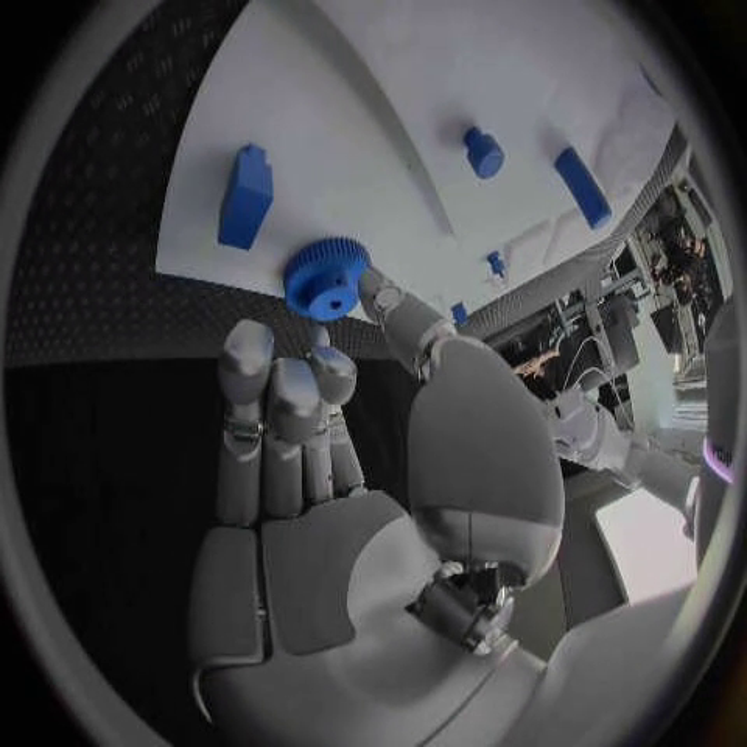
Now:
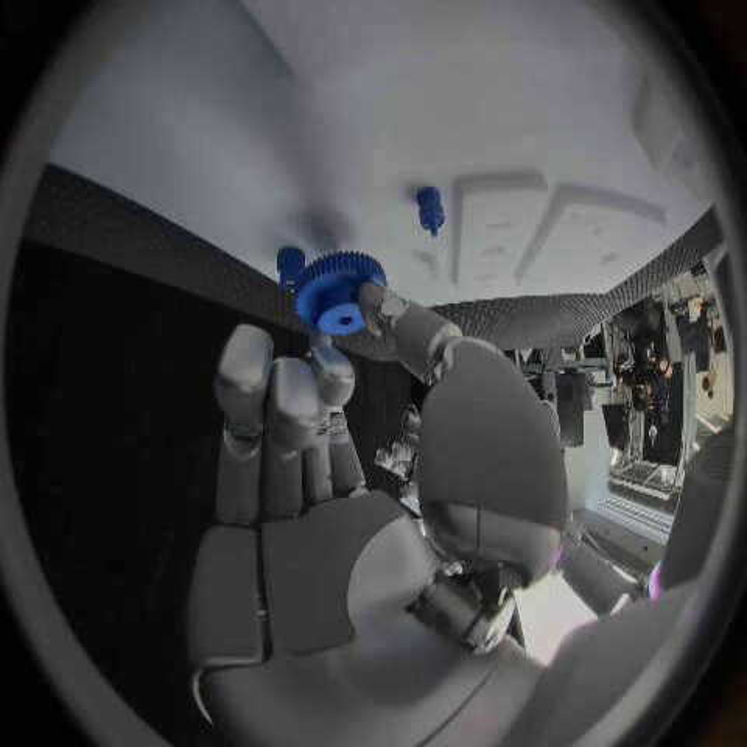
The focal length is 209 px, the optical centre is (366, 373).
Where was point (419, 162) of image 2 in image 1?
[489, 245]
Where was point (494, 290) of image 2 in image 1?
[529, 276]
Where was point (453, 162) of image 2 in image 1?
[505, 238]
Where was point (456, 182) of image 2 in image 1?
[506, 244]
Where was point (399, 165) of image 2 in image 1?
[480, 250]
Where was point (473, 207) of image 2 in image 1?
[516, 252]
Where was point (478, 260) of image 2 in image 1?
[519, 270]
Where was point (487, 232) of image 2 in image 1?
[523, 257]
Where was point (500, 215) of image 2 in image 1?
[529, 248]
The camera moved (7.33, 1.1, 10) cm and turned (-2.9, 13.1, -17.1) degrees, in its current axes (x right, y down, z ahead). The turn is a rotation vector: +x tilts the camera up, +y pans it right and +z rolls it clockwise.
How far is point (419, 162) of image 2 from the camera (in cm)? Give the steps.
Match in image 1: (489, 245)
Lens distortion: too large to triangulate
Estimated depth ≈ 8.0 cm
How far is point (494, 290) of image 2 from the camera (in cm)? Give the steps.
Match in image 1: (529, 276)
Lens distortion: too large to triangulate
Estimated depth ≈ 20.3 cm
